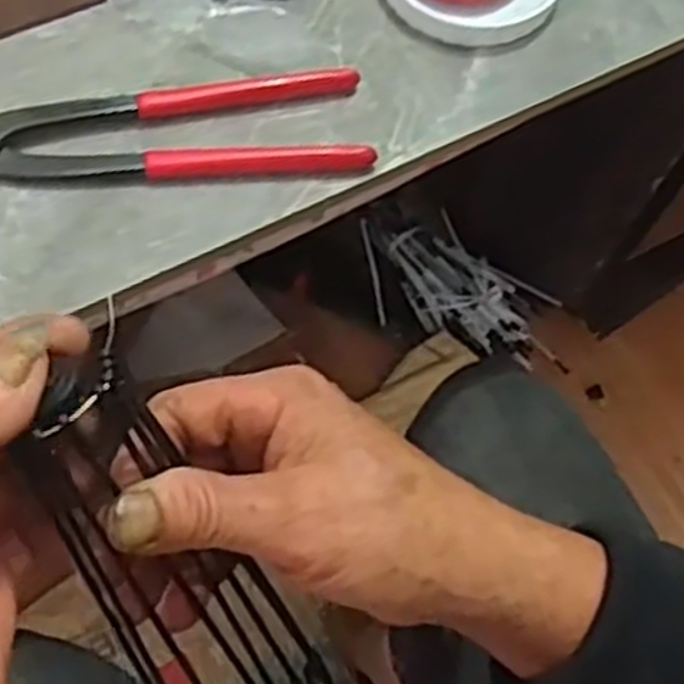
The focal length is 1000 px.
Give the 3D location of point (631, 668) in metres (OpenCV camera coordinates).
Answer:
(0.085, 0.096, 0.315)

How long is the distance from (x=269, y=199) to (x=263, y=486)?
17.1 centimetres

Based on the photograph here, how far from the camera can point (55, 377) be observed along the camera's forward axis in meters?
0.261

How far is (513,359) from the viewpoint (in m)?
1.244

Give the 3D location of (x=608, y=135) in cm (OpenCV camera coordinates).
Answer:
(23.9, -18.9, 93.2)

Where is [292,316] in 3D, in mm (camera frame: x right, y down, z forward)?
(-63, -33, 1246)

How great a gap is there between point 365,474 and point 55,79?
0.261 m

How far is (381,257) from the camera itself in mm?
1270

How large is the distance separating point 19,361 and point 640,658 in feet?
0.658

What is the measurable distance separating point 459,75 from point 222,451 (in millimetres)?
240

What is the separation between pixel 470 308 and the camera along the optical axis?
4.040ft

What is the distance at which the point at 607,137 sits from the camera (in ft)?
3.068

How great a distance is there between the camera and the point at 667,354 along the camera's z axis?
4.375 feet

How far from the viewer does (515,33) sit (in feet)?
1.562

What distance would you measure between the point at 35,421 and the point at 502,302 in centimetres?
100.3

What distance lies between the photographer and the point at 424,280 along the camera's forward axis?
4.113 feet

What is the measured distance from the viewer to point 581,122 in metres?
0.945

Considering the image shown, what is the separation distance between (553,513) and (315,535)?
1.071 feet
